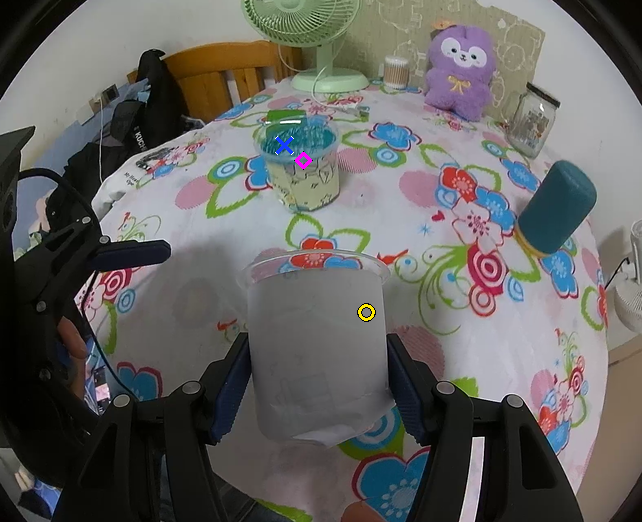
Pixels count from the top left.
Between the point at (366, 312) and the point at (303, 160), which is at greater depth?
The point at (303, 160).

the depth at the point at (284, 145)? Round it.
23cm.

